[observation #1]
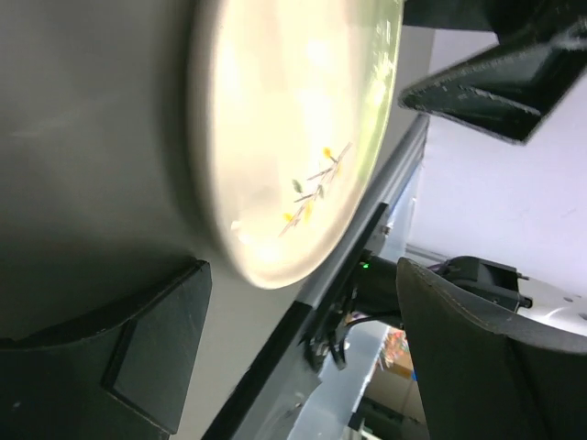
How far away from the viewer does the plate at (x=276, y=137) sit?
roughly 168mm
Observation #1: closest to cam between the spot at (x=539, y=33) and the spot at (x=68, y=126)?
the spot at (x=68, y=126)
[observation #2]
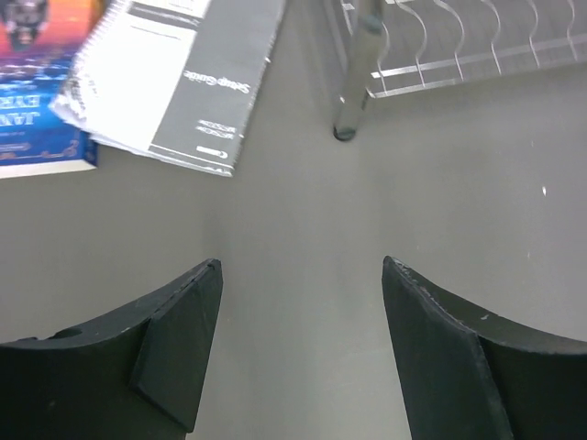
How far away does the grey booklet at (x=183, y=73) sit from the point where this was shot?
roughly 383mm
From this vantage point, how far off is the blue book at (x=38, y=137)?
roughly 353mm
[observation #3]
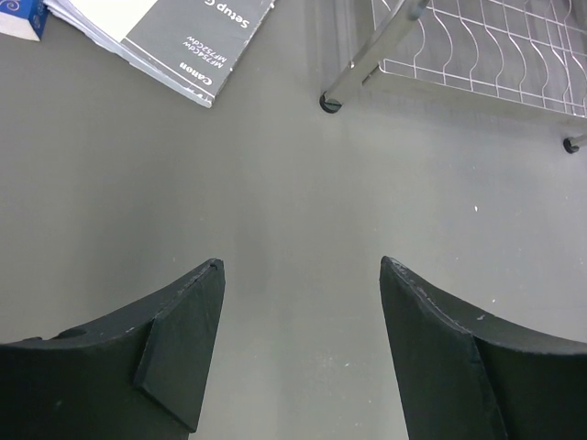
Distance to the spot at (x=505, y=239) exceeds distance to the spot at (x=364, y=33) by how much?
roughly 96mm
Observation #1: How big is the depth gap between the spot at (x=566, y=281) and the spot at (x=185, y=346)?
roughly 487mm
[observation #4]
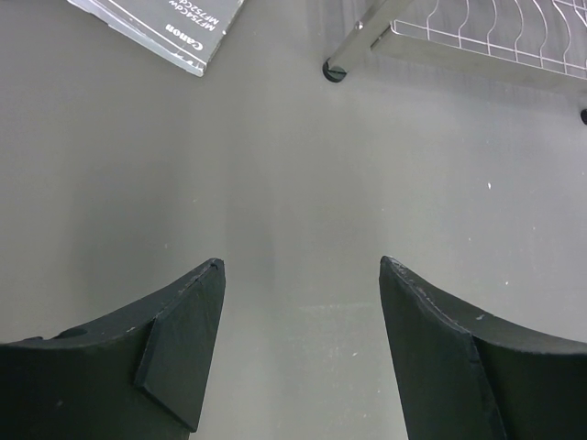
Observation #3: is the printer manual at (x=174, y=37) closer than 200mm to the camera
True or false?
false
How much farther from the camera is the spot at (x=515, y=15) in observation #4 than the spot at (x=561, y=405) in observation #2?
331mm
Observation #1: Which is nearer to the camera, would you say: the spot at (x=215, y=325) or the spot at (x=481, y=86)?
the spot at (x=215, y=325)
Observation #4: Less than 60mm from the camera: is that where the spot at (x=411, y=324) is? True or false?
false
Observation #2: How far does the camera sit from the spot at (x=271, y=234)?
roughly 355mm
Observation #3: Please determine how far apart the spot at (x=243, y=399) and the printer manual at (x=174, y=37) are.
roughly 320mm
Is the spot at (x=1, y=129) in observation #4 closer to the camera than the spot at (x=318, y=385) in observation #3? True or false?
true
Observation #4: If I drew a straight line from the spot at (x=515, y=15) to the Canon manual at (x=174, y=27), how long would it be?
roughly 354mm
